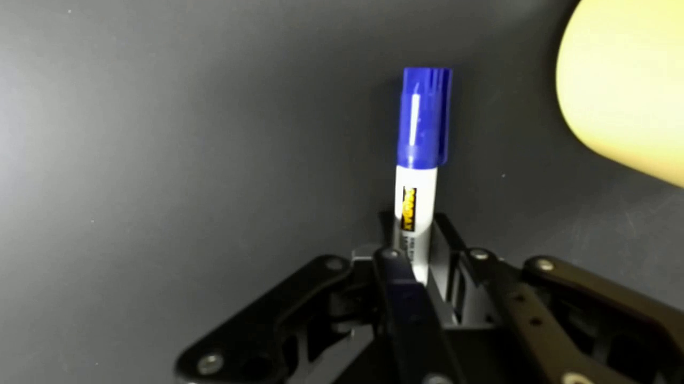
Estimate the blue cap's real width, not how big it looks in the image. Give it in inches. Tell me briefly. My estimate is 0.7 inches.
Measure longest side of the blue cap. Give it in inches. Tell me briefly. Somewhere around 1.4 inches.
